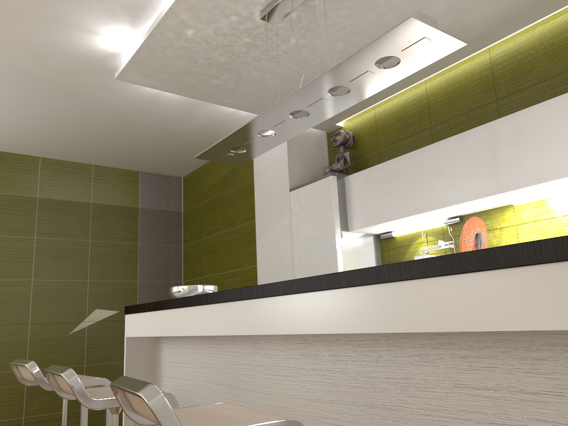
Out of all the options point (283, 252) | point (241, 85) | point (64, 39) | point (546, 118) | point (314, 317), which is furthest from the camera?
point (283, 252)

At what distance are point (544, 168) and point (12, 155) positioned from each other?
469 cm

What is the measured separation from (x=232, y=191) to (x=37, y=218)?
1962 mm

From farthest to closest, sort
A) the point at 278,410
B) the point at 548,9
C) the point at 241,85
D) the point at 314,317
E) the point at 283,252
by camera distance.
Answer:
the point at 283,252 > the point at 241,85 > the point at 548,9 > the point at 278,410 > the point at 314,317

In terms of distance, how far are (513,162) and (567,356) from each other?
1724 millimetres

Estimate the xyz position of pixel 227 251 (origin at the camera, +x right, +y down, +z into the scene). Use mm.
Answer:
(-569, 386, 4921)

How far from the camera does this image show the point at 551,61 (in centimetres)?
293

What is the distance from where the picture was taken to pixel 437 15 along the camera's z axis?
2.83 m

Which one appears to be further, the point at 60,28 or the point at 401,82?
the point at 401,82

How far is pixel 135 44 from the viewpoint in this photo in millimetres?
3134

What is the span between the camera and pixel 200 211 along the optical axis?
5488 millimetres

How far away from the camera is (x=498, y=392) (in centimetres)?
135

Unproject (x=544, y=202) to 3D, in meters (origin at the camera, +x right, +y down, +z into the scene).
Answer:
(1.53, -0.06, 2.89)

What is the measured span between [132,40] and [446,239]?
2.46 metres

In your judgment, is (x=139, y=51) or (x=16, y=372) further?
(x=139, y=51)

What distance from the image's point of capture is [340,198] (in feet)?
12.3

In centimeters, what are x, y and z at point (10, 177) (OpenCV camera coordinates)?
(-269, -35, 484)

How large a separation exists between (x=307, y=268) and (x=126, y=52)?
2030mm

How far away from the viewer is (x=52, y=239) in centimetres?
495

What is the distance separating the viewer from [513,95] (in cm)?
311

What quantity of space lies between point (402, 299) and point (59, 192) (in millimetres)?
4569

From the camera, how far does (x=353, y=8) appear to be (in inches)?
108

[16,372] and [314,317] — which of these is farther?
[16,372]
